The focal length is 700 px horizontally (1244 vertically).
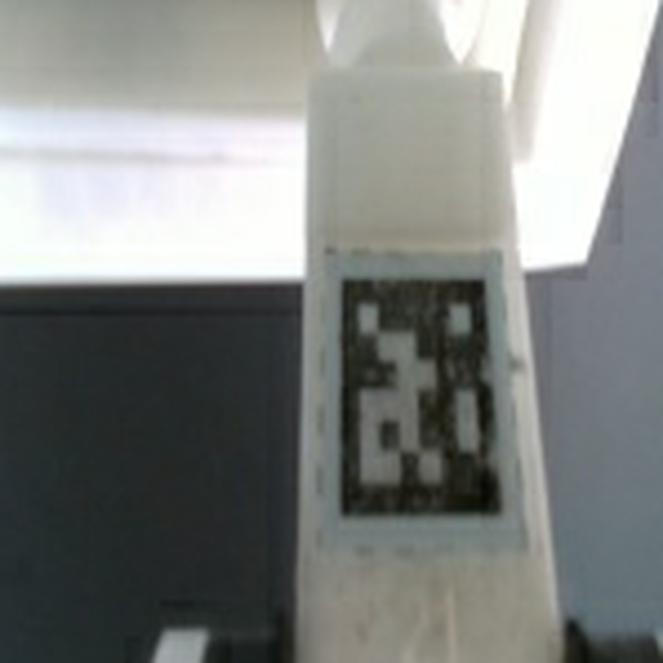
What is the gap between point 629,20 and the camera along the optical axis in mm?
139

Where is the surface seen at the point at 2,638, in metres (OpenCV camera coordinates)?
(-0.126, 0.066, 0.282)

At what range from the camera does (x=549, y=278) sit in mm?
214

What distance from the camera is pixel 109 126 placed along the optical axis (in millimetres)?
147

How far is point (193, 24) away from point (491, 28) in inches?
2.53

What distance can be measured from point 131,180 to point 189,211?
1.2 cm

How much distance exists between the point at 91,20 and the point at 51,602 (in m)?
0.161

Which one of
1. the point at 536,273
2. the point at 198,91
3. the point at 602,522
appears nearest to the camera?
the point at 198,91

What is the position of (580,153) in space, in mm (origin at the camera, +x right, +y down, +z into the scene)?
(56, -22, 153)

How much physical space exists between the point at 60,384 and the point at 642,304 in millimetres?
184

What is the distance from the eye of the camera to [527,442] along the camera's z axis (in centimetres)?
8.0

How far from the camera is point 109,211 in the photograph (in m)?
0.154

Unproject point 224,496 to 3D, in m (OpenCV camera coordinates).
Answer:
(-0.037, 0.033, 0.251)

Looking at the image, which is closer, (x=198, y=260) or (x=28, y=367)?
(x=198, y=260)

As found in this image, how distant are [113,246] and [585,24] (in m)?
0.103

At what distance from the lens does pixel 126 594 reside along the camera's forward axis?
274 mm

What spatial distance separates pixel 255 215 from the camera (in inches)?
6.18

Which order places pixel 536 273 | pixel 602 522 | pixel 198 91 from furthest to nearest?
pixel 602 522, pixel 536 273, pixel 198 91

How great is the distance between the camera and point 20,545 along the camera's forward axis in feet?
0.836

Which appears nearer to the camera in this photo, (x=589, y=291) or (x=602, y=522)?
(x=589, y=291)

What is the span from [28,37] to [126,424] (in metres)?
0.096

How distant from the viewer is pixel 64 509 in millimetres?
248

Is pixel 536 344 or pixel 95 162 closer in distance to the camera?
pixel 95 162
